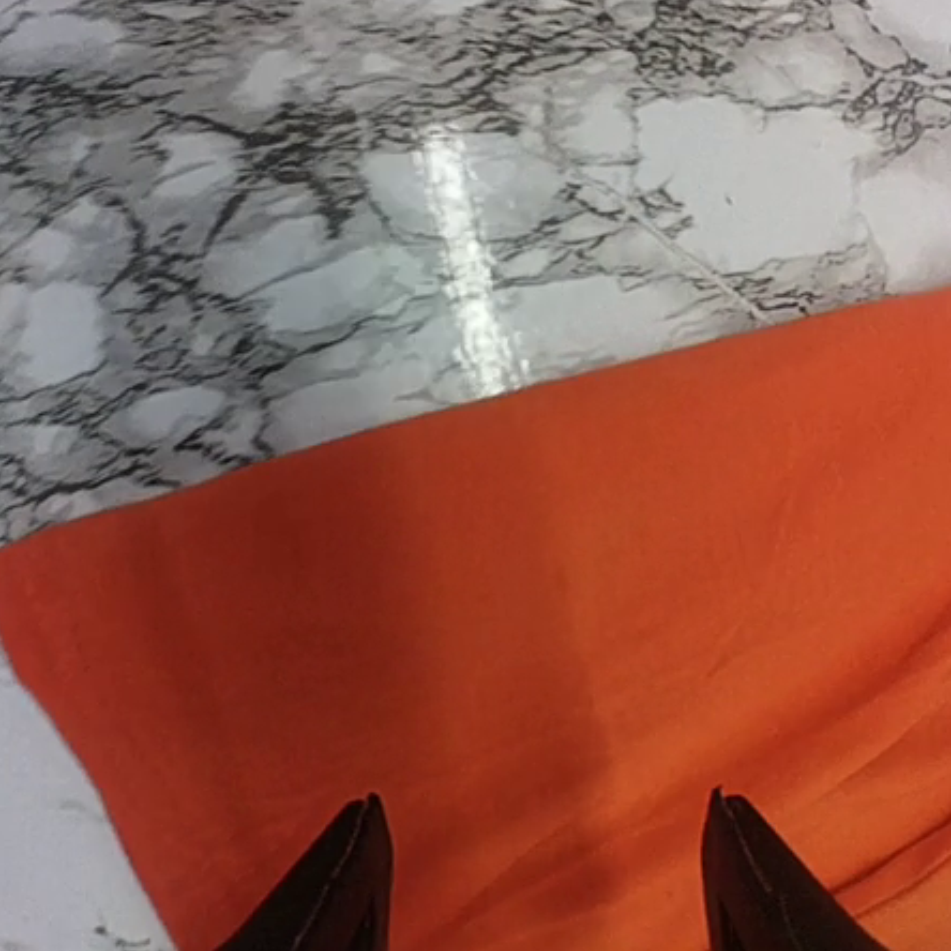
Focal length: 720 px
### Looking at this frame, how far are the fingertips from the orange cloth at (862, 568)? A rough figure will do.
From the fingertips, the distance to the orange cloth at (862, 568) comes to 0.10 m.

